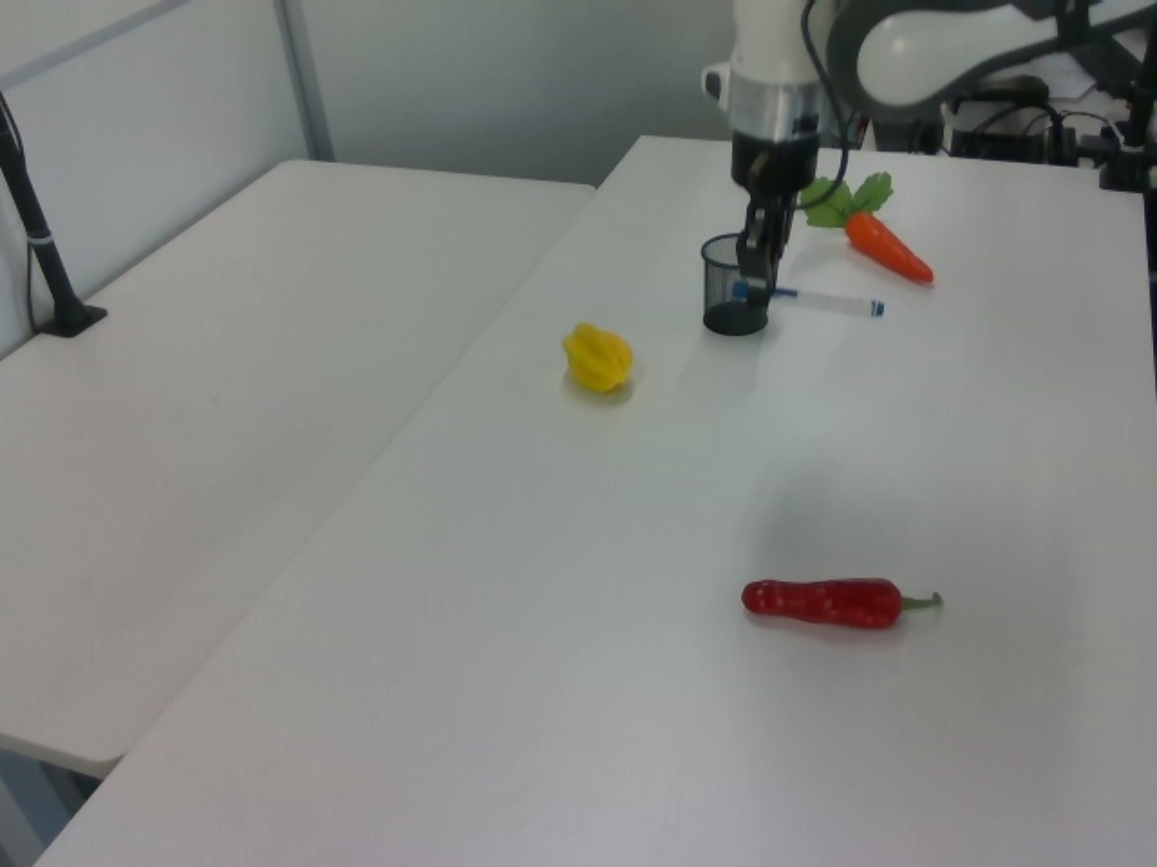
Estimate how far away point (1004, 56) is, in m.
0.767
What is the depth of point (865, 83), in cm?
78.6
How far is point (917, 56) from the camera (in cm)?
76.4
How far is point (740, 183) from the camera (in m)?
0.964
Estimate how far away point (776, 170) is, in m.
0.938
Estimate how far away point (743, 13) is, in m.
0.869
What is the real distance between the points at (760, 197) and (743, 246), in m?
0.044
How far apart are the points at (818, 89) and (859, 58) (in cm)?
11.7
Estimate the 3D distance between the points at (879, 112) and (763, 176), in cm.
14.9
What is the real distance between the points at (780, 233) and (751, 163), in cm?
7.8
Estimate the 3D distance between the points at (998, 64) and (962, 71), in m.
0.025
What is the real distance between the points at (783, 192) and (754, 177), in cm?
2.8
